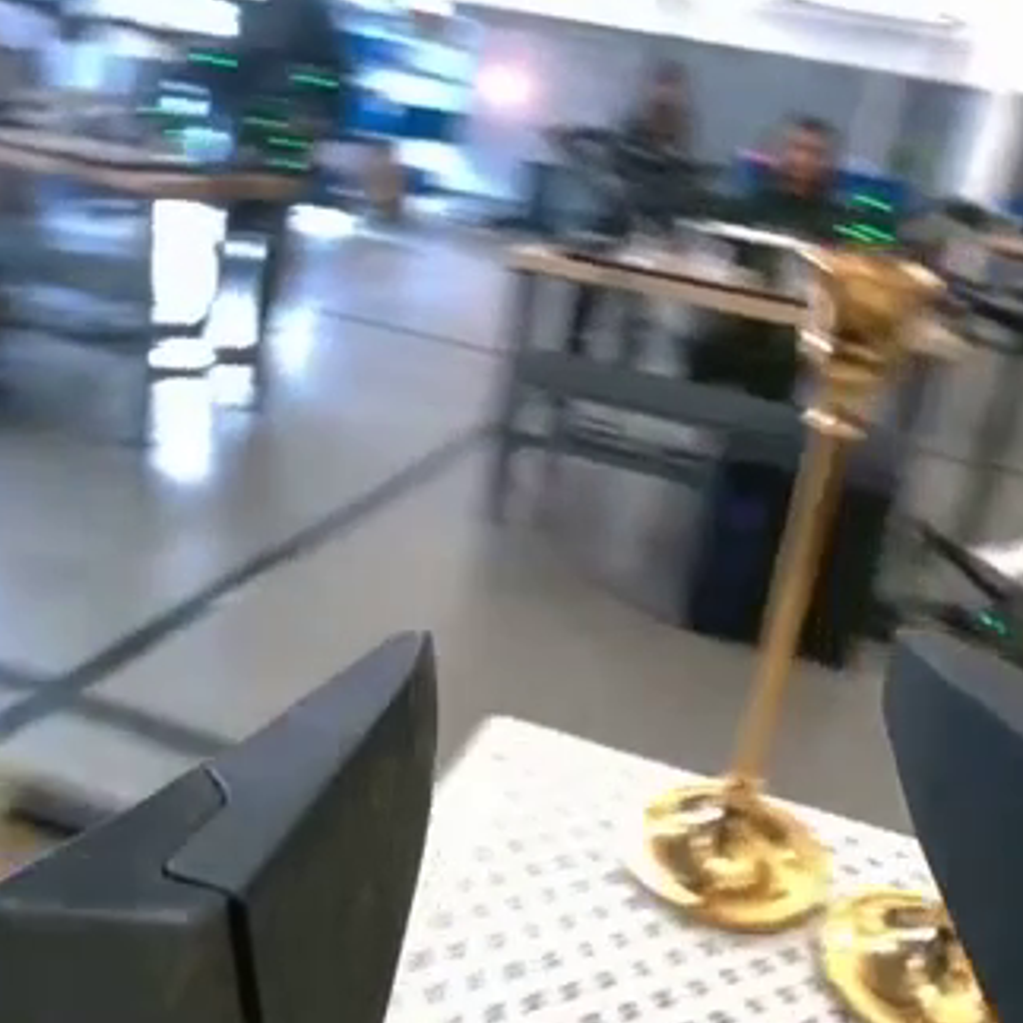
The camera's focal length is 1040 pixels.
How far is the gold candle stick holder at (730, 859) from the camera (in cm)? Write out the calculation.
Physical size ≈ 19.9 cm
Opposite edges: (714, 922), (906, 265)
Size in the image = √((906 - 714)² + (922 - 265)²) = 684 px
Depth = focal length × physical size / size in the image = 1040 × 19.9 / 684 = 30.3 cm
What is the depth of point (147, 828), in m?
0.065
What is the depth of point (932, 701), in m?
0.099
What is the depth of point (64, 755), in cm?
190.1
